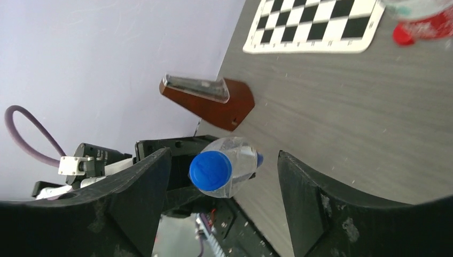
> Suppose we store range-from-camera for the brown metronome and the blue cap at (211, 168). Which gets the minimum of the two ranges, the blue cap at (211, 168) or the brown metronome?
The blue cap.
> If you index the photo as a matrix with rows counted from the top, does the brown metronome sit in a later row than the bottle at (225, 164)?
No.
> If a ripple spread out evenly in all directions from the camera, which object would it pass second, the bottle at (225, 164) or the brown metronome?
The brown metronome.
